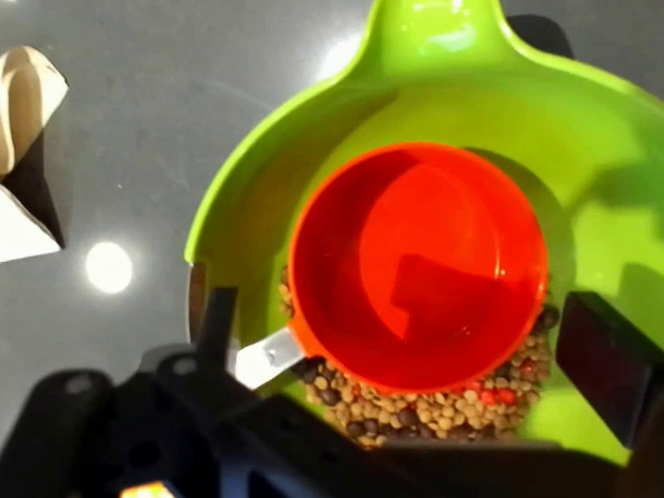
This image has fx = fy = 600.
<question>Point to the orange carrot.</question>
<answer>Not in this picture.</answer>
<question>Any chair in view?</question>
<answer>No.</answer>
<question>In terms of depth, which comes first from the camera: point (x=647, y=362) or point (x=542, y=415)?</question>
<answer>Point (x=647, y=362).</answer>
